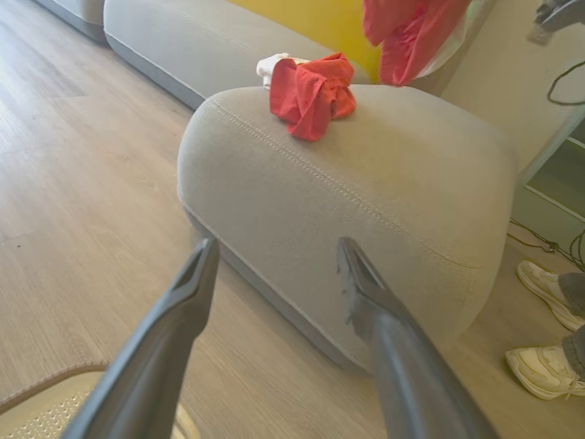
the surface at (147, 233) depth (centimetres): 67.7
the surface at (145, 241) distance from viewpoint (centimetres): 65.8
the surface at (398, 172) range from camera (centimetres): 44.1
the surface at (280, 85) distance to camera (centimetres): 44.4
